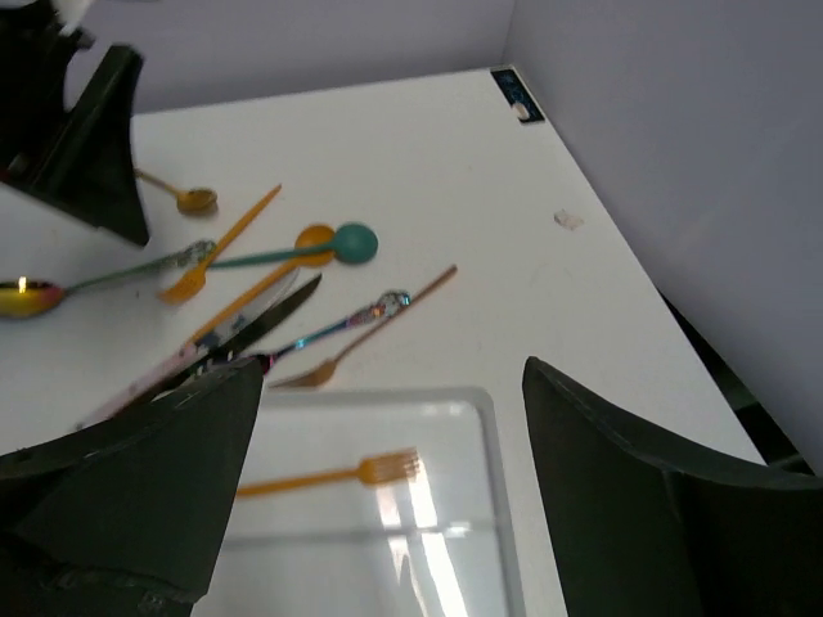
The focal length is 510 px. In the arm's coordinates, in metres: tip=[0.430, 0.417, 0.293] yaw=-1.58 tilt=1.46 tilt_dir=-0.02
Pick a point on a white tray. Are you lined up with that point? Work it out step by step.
White tray: pixel (421, 546)
Going straight down, the gripper lands at: (367, 531)
Error right in the picture: about 0.041 m
Error up in the picture: about -0.011 m
Picture right, in the arm's axes = (cos(yaw), sin(yaw)) = (cos(-1.58), sin(-1.58)) = (-0.009, -1.000)
Picture up, in the arm's axes = (-sin(yaw), cos(yaw)) = (1.000, -0.009)
Move = error right * picture right + error up * picture up = 0.041 * (-0.009, -1.000) + (-0.011) * (1.000, -0.009) = (-0.011, -0.041) m
Target = tip + move = (0.430, 0.417) + (-0.011, -0.041) = (0.419, 0.376) m
Length of the move = sqrt((-0.011)^2 + (-0.041)^2) = 0.042 m
Lined up (within 0.02 m)? 0.042 >= 0.02, so no
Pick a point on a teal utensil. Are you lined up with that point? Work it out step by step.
Teal utensil: pixel (352, 243)
Going straight down, the gripper lands at: (367, 531)
Error right in the picture: about -0.027 m
Error up in the picture: about 0.256 m
Picture right, in the arm's axes = (cos(yaw), sin(yaw)) = (cos(-1.58), sin(-1.58)) = (-0.009, -1.000)
Picture up, in the arm's axes = (-sin(yaw), cos(yaw)) = (1.000, -0.009)
Move = error right * picture right + error up * picture up = -0.027 * (-0.009, -1.000) + 0.256 * (1.000, -0.009) = (0.256, 0.025) m
Target = tip + move = (0.430, 0.417) + (0.256, 0.025) = (0.686, 0.442) m
Length of the move = sqrt(0.256^2 + 0.025^2) = 0.257 m
Lined up (within 0.02 m)? 0.257 >= 0.02, so no
